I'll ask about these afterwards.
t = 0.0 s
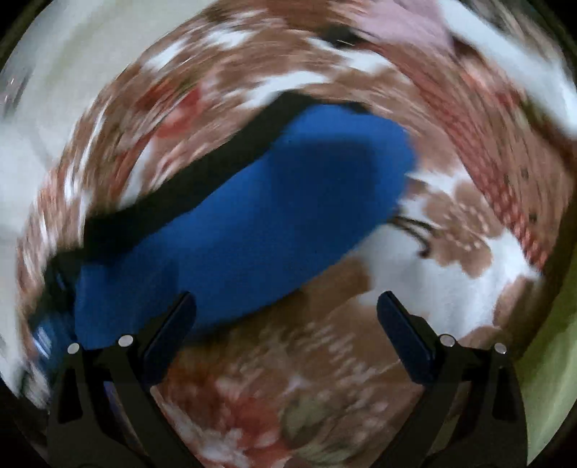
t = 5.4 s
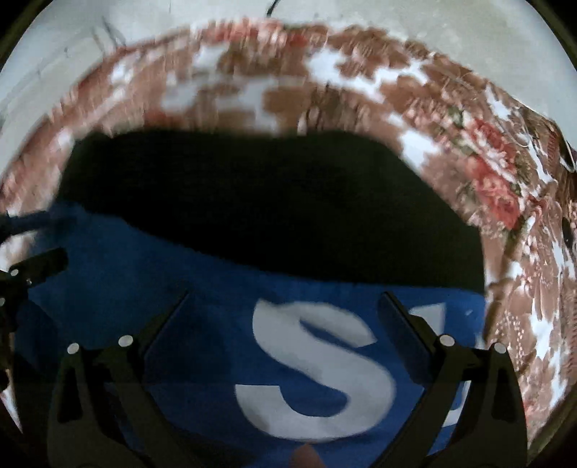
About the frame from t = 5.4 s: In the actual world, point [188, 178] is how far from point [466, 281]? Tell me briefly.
I'd say 27 cm.

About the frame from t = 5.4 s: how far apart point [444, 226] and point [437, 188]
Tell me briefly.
I'd say 7 cm.

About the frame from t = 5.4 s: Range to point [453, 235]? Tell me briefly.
18 cm, roughly.

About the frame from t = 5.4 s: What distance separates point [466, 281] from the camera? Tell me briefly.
The depth is 16 cm.

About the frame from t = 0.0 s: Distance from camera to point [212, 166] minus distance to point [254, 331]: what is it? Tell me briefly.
That's about 7 cm.

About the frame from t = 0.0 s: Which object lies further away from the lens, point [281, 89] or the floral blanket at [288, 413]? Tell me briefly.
My answer is point [281, 89].

